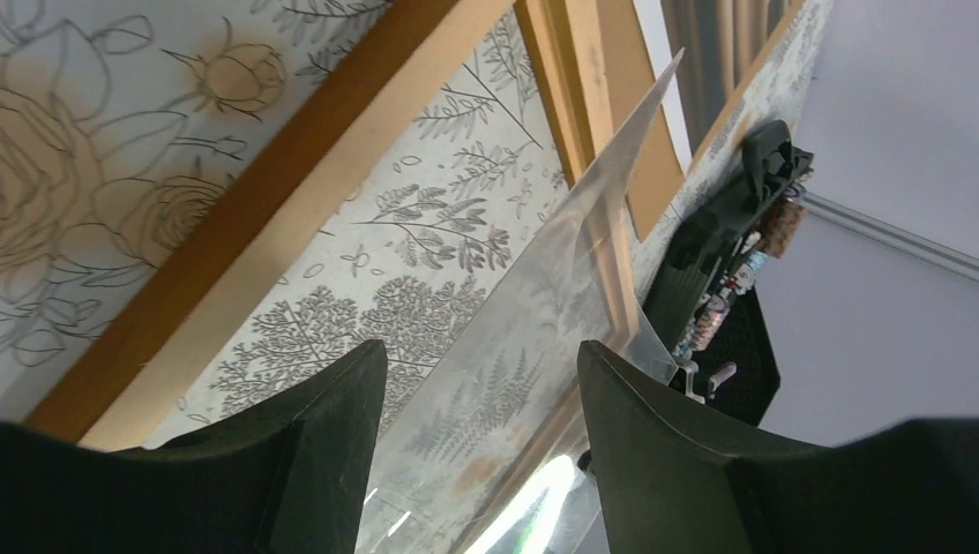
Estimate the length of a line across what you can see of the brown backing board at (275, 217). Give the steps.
Physical size ~ 2.3 cm
Edge pixels: (236, 183), (305, 244)
Size in the image = sqrt((305 - 236)**2 + (244 - 183)**2) = 92 px
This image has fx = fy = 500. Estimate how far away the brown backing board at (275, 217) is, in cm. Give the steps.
Depth = focal length * physical size / size in the image = 500 * 2.3 / 92 = 12.5 cm
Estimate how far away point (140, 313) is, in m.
0.121
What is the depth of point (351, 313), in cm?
18.8
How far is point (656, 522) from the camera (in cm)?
8.3
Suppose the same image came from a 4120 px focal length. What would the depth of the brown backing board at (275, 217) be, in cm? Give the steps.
Depth = focal length * physical size / size in the image = 4120 * 2.3 / 92 = 103.0 cm
